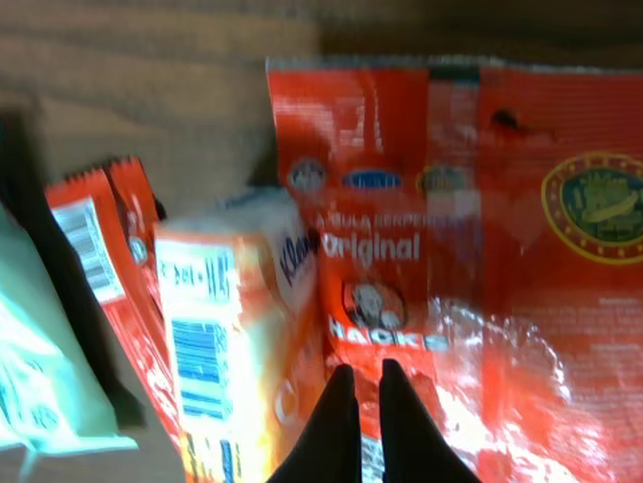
the spot at pixel (616, 212) camera distance ... 3.6 inches
the spot at pixel (3, 430)–the spot at pixel (616, 212) distance ... 8.2 inches
the spot at pixel (168, 93) / the spot at pixel (382, 138) distance ... 2.8 inches
the spot at pixel (394, 93) depth (from camera) ... 4.0 inches
point-to-point distance the spot at pixel (295, 341)–the spot at pixel (394, 93) ... 2.5 inches
closer to camera (the spot at pixel (168, 93) vs the spot at pixel (560, 219)) ... the spot at pixel (560, 219)
